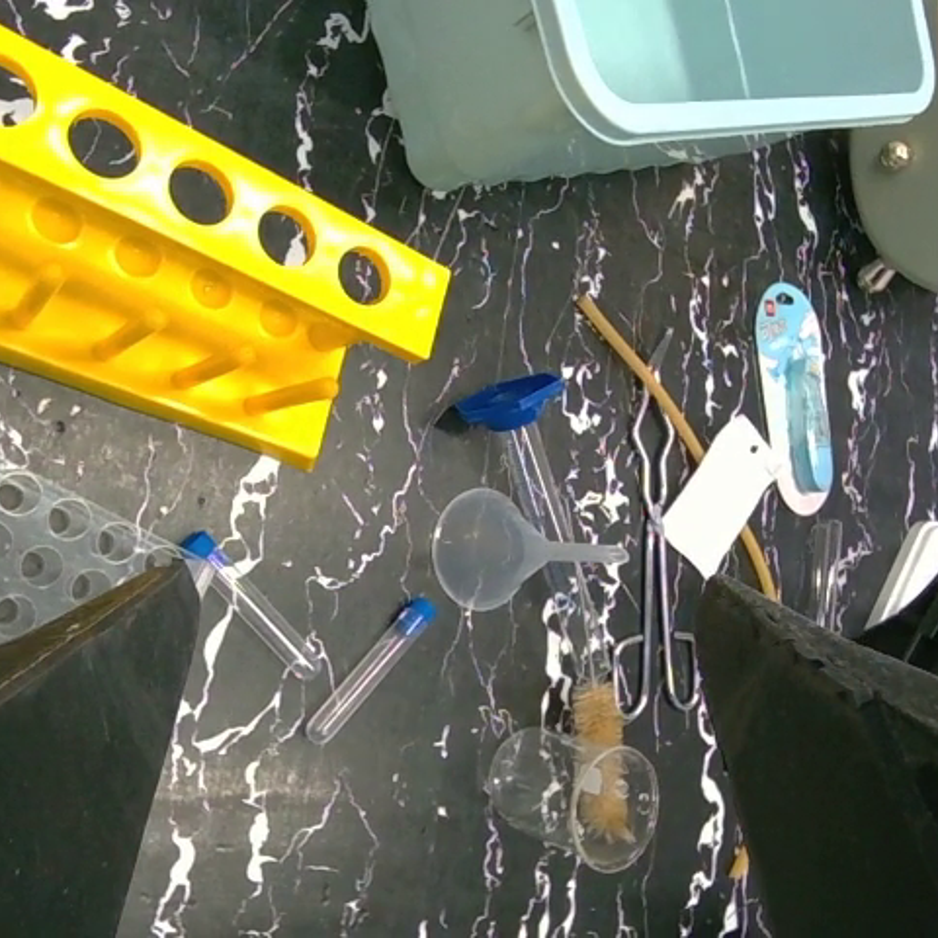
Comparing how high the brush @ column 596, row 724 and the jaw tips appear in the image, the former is lower.
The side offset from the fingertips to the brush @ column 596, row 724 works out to 8.0 cm right.
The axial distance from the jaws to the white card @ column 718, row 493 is 25.9 cm.
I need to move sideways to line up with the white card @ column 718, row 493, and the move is 17.4 cm right.
